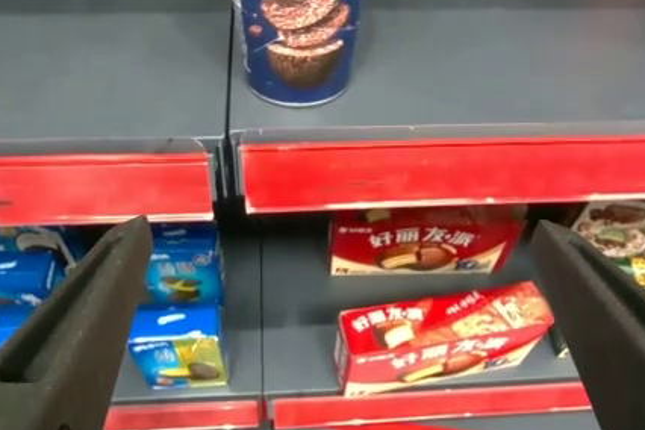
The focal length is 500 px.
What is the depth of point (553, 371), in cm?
62.3
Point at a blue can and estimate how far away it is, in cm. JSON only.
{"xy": [297, 12], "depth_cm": 27.3}
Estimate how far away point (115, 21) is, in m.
0.36
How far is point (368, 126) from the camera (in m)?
0.30
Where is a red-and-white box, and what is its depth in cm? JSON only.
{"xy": [411, 342], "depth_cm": 53.6}
